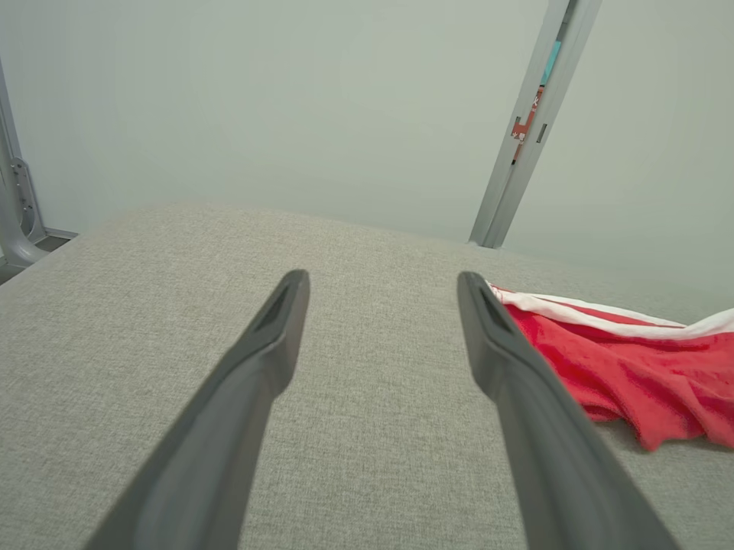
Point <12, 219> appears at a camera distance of 70.1 centimetres.
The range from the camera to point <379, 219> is 78.1 centimetres.
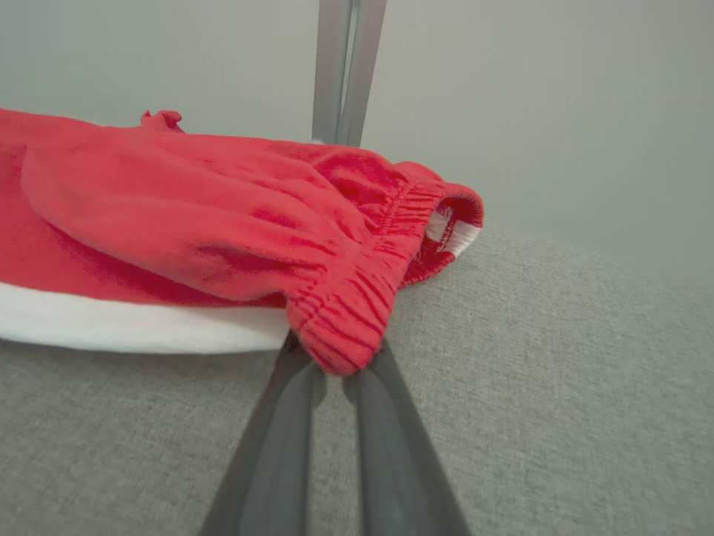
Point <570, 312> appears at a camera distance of 20.4 centimetres.
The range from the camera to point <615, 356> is 18.7 centimetres.
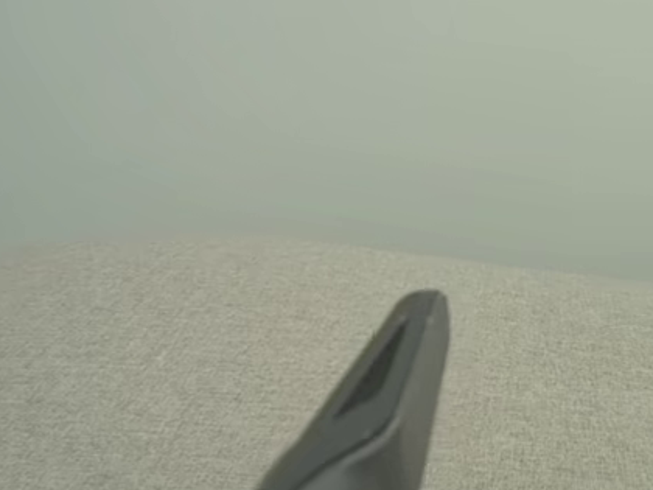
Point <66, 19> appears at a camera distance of 79.3 centimetres.
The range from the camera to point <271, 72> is 75.9 centimetres.
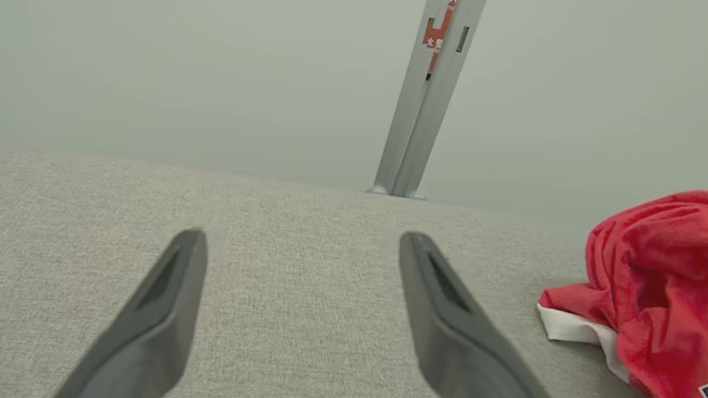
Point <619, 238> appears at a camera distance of 30.8 centimetres.
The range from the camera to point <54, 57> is 62.7 centimetres.
